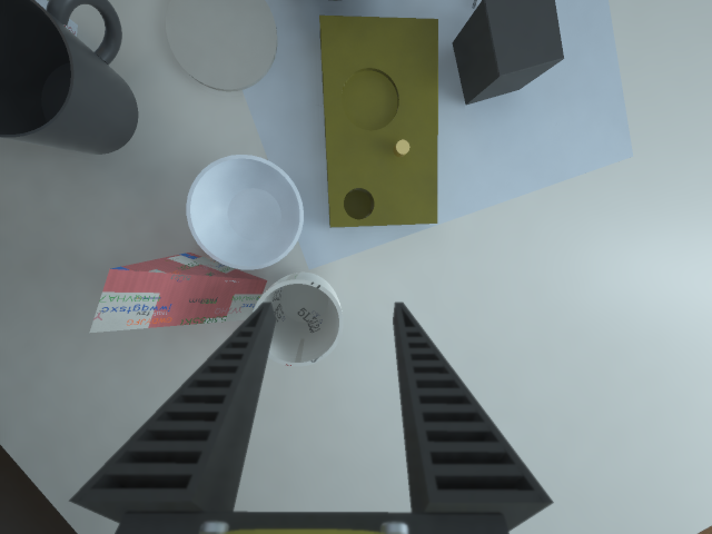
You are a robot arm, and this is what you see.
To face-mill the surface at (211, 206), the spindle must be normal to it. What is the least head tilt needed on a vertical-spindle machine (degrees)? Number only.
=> 52
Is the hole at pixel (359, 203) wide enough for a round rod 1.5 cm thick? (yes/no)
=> Yes
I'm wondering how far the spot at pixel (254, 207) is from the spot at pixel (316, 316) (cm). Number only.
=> 11.4
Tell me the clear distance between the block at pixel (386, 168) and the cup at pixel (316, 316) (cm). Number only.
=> 4.2
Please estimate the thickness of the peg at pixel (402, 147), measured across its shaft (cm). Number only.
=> 1.1
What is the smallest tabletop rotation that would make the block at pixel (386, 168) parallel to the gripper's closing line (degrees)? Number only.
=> 88
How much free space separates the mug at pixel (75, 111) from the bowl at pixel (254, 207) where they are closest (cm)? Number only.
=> 6.9
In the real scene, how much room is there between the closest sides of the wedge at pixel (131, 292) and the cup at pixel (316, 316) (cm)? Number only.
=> 1.6
